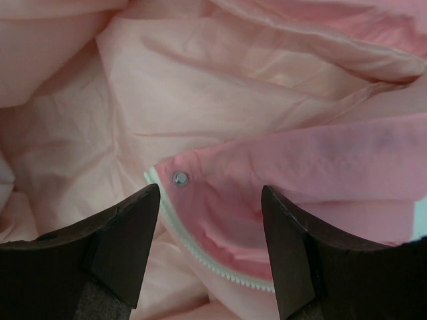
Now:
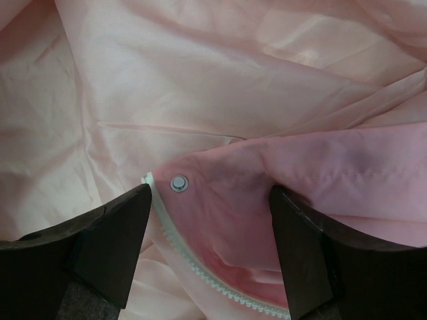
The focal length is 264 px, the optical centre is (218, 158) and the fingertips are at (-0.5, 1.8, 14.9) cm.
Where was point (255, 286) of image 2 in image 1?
[244, 262]
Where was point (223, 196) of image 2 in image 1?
[218, 189]
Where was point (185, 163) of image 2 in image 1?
[185, 159]
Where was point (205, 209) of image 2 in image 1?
[202, 200]
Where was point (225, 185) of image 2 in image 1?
[219, 178]
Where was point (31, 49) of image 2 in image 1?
[78, 81]
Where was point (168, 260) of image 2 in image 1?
[176, 242]
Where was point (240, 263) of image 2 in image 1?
[231, 243]
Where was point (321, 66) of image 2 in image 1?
[291, 85]
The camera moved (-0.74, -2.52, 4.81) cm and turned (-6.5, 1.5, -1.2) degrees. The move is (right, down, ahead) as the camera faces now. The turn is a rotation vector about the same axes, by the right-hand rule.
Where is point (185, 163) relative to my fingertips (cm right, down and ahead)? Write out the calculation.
Same point in image 1: (185, 159)
Lens distortion: small
With the camera's turn undone = (185, 159) rotated by (6.5, -1.5, 1.2) degrees = (178, 128)
Shift in y = 128 - 163 = -35 px
Pixels from centre = 128 - 158 = -30 px
Depth = (focal length × move down - pixels from centre × move ahead) / shift = (264 × (-2.52) - (-30) × 4.81) / (-35) = (-665.28 - (-144.3)) / (-35) = -520.98 / (-35) = 14.9 cm
Right of the camera = (x - centre x) × depth / focal length = (185 - 218) × 14.9 / 264 = -1.9 cm
Down from the camera = (y - centre y) × depth / focal length = (163 - 158) × 14.9 / 264 = 0.3 cm
From the fingertips = (right, down, depth) - fingertips = (-1.9, 0.3, 14.9) - (-0.5, 1.8, 14.9) = (-1.4, -1.5, 0.0) cm
Between the fingers? maybe
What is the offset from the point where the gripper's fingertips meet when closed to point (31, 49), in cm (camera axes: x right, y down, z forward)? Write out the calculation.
Same point in image 1: (78, 81)
Lens distortion: small
With the camera's turn undone = (78, 81) rotated by (6.5, -1.5, 1.2) degrees = (65, 43)
Shift in x = 65 - 31 = 34 px
Pixels from centre = 65 - 218 = -153 px
Depth = (focal length × move right - pixels from centre × move ahead) / shift = (264 × (-0.74) - (-153) × 4.81) / 34 = (-195.36 - (-735.93)) / 34 = 540.57 / 34 = 15.9 cm
Right of the camera ≈ -11.5 cm
Down from the camera ≈ -6.7 cm
From the fingertips = (right, down, depth) - fingertips = (-11.5, -6.7, 15.9) - (-0.5, 1.8, 14.9) = (-11.0, -8.5, 1.0) cm
Between the fingers? no
